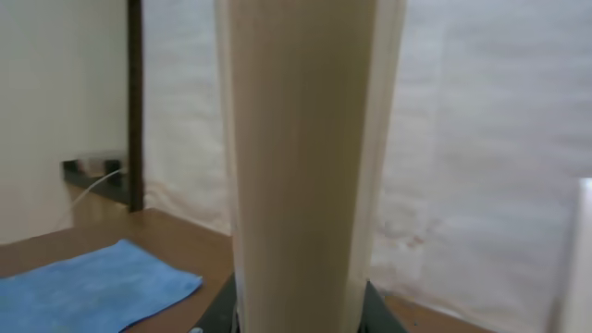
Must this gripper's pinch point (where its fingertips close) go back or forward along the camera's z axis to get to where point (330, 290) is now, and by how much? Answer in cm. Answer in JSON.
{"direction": "back", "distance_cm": 4.2}

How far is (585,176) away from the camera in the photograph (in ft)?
1.223

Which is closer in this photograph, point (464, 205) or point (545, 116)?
point (545, 116)

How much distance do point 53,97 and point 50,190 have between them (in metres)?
0.431

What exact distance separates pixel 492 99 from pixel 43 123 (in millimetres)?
1706

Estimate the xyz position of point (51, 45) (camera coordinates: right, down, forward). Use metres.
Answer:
(-1.099, -0.554, 1.359)

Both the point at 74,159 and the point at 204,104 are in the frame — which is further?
the point at 74,159

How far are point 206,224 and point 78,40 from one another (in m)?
1.278

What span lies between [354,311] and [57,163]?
1776mm

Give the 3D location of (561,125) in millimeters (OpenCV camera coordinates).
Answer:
(339, -54, 382)

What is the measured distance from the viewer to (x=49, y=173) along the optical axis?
140.2 centimetres

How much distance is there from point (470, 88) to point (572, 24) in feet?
0.406

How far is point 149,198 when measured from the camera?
3.156ft

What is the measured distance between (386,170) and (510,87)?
0.682 feet

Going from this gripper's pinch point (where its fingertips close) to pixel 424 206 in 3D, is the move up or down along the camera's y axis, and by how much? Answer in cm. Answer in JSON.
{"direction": "down", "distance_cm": 3.1}

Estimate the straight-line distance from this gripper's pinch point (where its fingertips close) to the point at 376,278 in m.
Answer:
0.494

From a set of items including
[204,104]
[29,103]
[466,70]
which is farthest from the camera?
[29,103]

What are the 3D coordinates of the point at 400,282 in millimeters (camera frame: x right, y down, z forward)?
(181, 196, 516)

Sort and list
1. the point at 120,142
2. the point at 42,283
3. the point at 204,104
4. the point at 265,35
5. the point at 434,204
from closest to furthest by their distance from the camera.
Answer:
the point at 265,35 → the point at 434,204 → the point at 42,283 → the point at 204,104 → the point at 120,142

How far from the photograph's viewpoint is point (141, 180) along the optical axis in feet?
3.189

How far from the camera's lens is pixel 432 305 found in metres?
0.488

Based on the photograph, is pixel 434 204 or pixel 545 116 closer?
pixel 545 116

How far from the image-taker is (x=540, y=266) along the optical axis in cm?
40.4

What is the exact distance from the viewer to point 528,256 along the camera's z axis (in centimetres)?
41.1

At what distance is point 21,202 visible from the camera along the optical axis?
1.325m

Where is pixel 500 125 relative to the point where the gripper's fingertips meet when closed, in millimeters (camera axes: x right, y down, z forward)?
(287, -90, 318)

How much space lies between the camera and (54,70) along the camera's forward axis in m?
1.375
